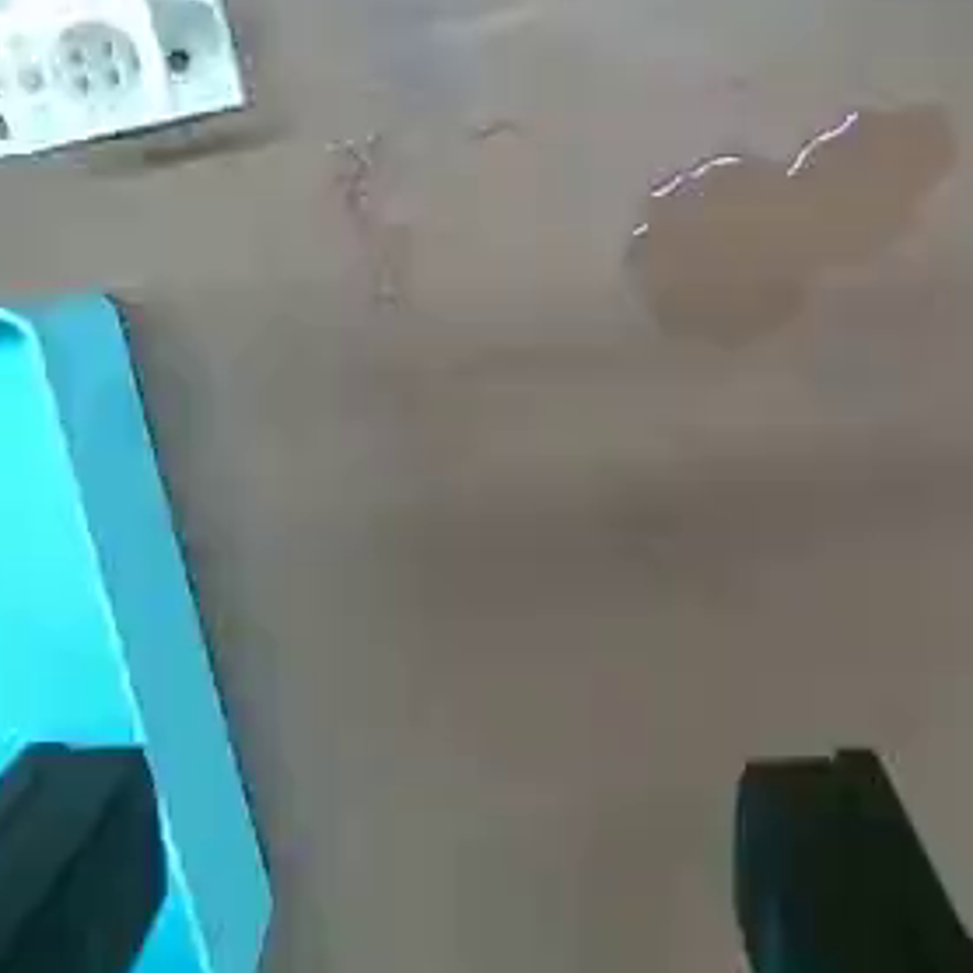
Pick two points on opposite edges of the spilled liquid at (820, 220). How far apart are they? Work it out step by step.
Real size ≈ 13.1 cm
Opposite edges: (636, 281), (942, 180)
Size in pixels = √((942 - 636)² + (281 - 180)²) = 322 px
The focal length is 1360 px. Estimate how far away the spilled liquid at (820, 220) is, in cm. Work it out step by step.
Distance from the camera = focal length × real size / size in pixels = 1360 × 13.1 / 322 = 55.3 cm
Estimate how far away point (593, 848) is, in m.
0.620
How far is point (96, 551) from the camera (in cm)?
49.7
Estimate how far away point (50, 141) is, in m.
0.468
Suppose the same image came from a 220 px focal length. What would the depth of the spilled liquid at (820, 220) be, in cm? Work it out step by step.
Distance from the camera = focal length × real size / size in pixels = 220 × 13.1 / 322 = 9.0 cm
